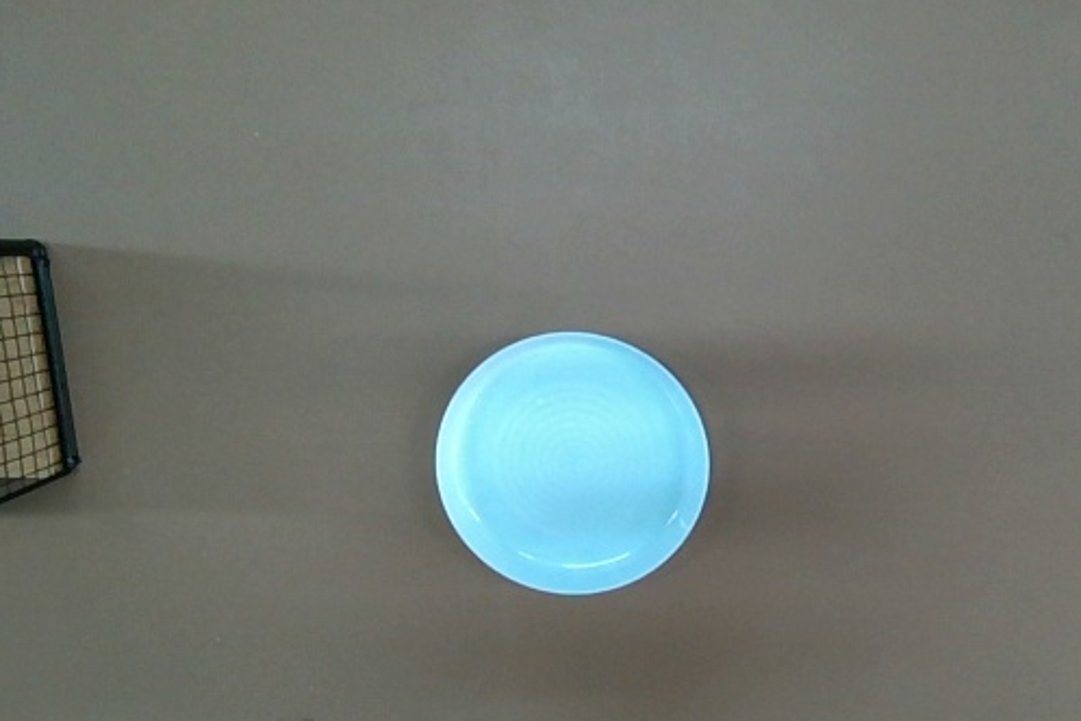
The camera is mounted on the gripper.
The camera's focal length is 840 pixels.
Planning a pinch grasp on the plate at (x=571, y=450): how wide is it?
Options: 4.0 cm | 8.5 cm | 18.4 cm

18.4 cm

